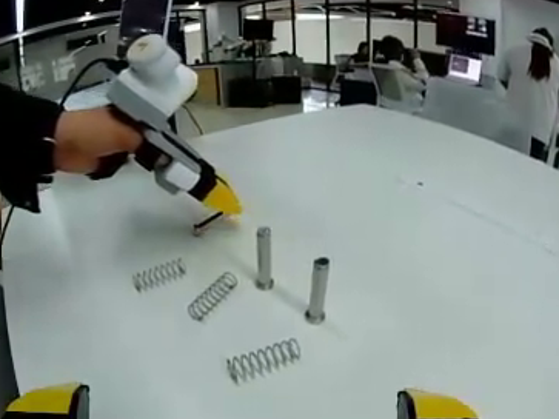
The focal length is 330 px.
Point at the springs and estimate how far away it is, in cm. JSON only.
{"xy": [264, 361], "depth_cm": 23.2}
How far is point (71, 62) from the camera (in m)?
4.423
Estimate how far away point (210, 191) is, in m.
0.321
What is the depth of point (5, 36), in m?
3.733
